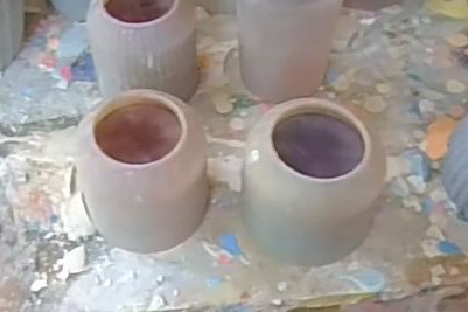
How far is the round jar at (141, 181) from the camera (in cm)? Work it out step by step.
Edges: (141, 89), (141, 252)
Actual span ≈ 9.9 cm
Apparent span = 252 - 89 = 163 px
Focal length ≈ 650 px
Distance from the camera = focal length × actual span / apparent span = 650 × 9.9 / 163 = 39.5 cm
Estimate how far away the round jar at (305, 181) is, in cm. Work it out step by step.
Edges: (314, 97), (314, 265)
Actual span ≈ 9.9 cm
Apparent span = 265 - 97 = 168 px
Distance from the camera = focal length × actual span / apparent span = 650 × 9.9 / 168 = 38.3 cm
